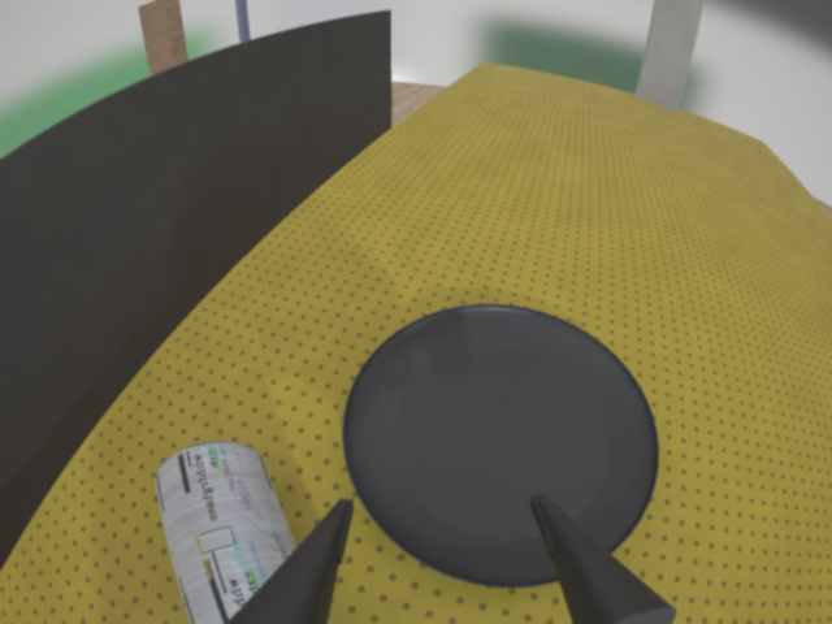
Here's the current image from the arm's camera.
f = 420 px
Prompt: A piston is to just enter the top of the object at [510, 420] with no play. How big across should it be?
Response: 21.0 cm

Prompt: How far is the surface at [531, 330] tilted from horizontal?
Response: 23°

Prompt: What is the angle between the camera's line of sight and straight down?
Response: 45°

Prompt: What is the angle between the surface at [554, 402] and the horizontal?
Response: 0°

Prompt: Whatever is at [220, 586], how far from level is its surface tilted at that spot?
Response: 3°

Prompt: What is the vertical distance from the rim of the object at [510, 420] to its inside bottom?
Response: 1.6 cm

